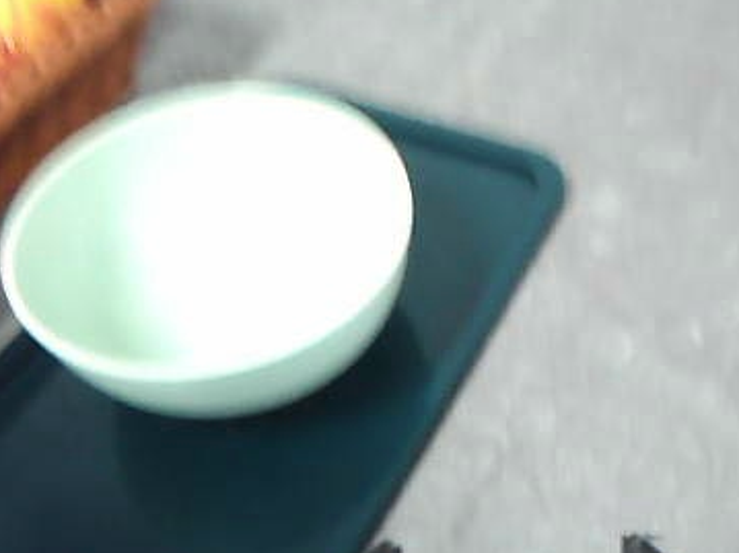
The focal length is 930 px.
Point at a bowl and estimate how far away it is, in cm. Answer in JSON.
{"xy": [204, 251], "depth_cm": 36.0}
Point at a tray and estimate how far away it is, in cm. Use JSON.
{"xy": [141, 543], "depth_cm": 30.4}
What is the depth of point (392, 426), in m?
0.331
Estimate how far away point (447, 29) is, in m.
0.486
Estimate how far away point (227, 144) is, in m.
0.357
